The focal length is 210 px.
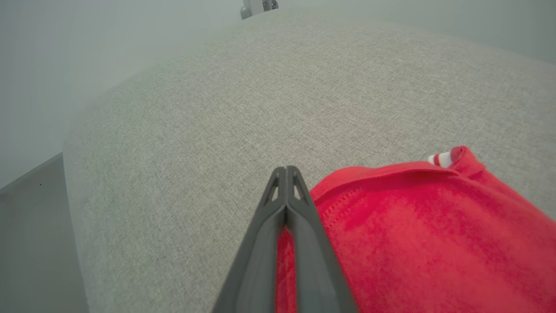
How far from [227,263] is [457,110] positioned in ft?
0.672

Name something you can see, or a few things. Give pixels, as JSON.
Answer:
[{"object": "garment", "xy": [412, 225]}]

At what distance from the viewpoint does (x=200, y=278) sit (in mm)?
132

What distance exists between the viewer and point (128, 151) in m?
0.223

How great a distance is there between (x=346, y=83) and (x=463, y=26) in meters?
0.416

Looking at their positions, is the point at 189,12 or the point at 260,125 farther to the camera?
the point at 189,12

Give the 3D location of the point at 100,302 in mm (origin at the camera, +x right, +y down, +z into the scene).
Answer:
(-122, 102, 140)

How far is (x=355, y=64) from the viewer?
23.0 cm

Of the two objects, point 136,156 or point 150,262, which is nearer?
point 150,262

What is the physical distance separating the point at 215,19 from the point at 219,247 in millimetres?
861

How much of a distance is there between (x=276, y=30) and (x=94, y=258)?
0.354m

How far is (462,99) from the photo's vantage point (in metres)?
0.172

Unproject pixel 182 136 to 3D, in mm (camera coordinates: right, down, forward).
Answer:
(-95, -19, 214)

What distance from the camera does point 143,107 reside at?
10.48 inches

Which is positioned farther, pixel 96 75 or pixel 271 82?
pixel 96 75

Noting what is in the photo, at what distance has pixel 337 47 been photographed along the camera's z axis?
26.1 cm

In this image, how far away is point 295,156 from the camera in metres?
0.168

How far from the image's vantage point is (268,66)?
0.259 m
